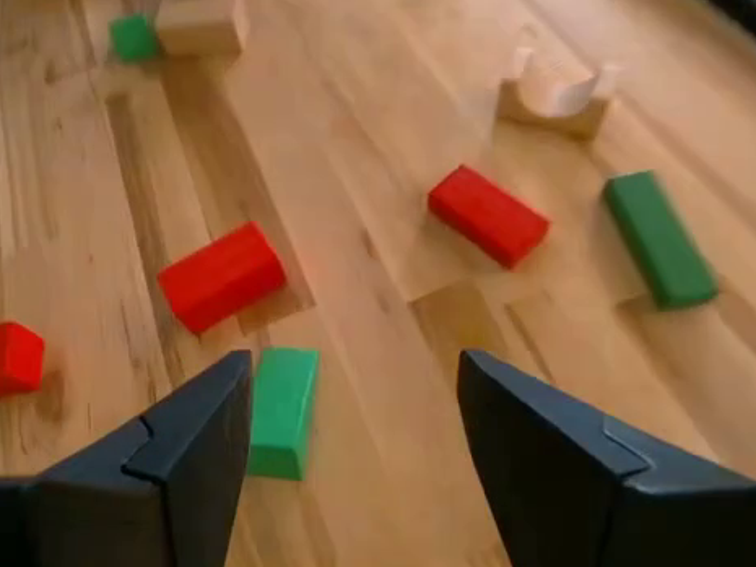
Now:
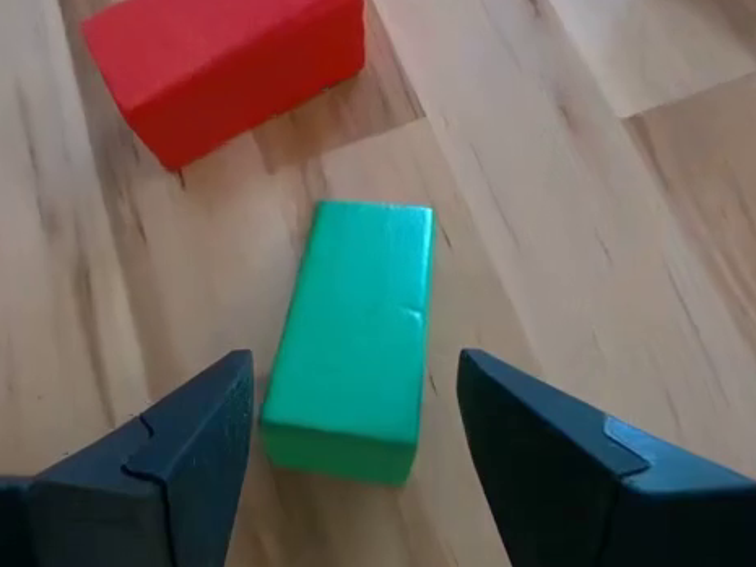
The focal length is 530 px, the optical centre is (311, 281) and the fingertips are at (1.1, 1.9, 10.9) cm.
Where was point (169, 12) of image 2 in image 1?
[197, 268]
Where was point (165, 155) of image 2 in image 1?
[192, 328]
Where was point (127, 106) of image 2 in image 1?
[177, 310]
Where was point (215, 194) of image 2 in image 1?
[216, 346]
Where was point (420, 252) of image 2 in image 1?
[310, 370]
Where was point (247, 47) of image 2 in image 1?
[233, 282]
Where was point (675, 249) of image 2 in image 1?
[431, 367]
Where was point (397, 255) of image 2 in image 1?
[300, 372]
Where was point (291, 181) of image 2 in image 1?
[253, 338]
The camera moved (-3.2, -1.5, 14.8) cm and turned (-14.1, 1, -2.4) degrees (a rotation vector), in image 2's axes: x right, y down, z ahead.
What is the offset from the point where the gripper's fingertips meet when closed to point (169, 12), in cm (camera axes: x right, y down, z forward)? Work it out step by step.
Match in image 1: (197, 268)
Lens distortion: small
With the camera's turn undone = (197, 268) rotated by (14.1, -1, 2.4) degrees = (186, 128)
Shift in y = 128 - 12 = 116 px
Pixels from centre = 128 - 281 = -153 px
Depth = (focal length × move down - pixels from centre × move ahead) / shift = (530 × (-1.5) - (-153) × 14.8) / 116 = (-795 - (-2264.4)) / 116 = 1469.4 / 116 = 12.7 cm
Right of the camera = (x - centre x) × depth / focal length = (169 - 311) × 12.7 / 530 = -3.4 cm
Down from the camera = (y - centre y) × depth / focal length = (12 - 281) × 12.7 / 530 = -6.4 cm
Offset = (right, down, depth) - fingertips = (-3.4, -6.4, 12.7) - (1.1, 1.9, 10.9) = (-4.5, -8.3, 1.8) cm
If I closed now, would that point be between the fingertips? no
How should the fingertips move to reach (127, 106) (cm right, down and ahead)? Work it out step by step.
Match in image 1: (177, 310)
Lens distortion: small
With the camera's turn undone = (177, 310) rotated by (14.1, -1, 2.4) degrees = (166, 172)
Shift in y = 172 - 106 = 66 px
Pixels from centre = 172 - 281 = -109 px
Depth = (focal length × move down - pixels from centre × move ahead) / shift = (530 × (-1.5) - (-109) × 14.8) / 66 = (-795 - (-1613.2)) / 66 = 818.2 / 66 = 12.4 cm
Right of the camera = (x - centre x) × depth / focal length = (127 - 311) × 12.4 / 530 = -4.3 cm
Down from the camera = (y - centre y) × depth / focal length = (106 - 281) × 12.4 / 530 = -4.1 cm
Offset = (right, down, depth) - fingertips = (-4.3, -4.1, 12.4) - (1.1, 1.9, 10.9) = (-5.4, -6.0, 1.5) cm
If I closed now, would that point be between the fingertips? no
